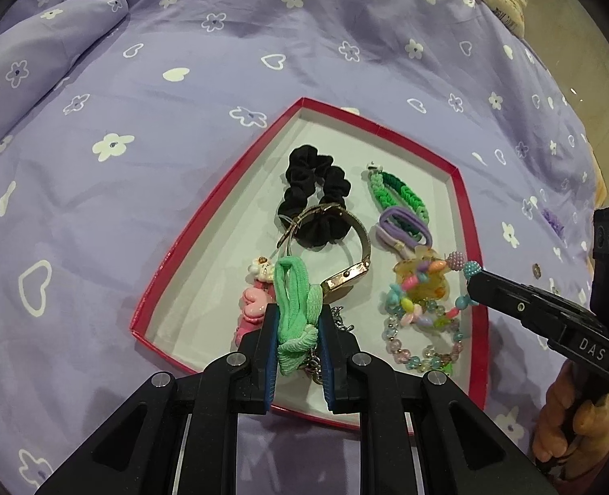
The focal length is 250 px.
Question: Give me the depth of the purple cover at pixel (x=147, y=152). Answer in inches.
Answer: 7

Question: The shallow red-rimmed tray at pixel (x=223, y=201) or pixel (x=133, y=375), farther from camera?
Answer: shallow red-rimmed tray at pixel (x=223, y=201)

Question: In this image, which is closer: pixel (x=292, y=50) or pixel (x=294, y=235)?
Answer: pixel (x=294, y=235)

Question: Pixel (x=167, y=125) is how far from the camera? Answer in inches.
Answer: 8

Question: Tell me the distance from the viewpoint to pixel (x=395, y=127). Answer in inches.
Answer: 12

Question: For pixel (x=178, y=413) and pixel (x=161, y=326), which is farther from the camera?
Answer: pixel (x=161, y=326)

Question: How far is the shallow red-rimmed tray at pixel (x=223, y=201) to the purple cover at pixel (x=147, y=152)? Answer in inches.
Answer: 4

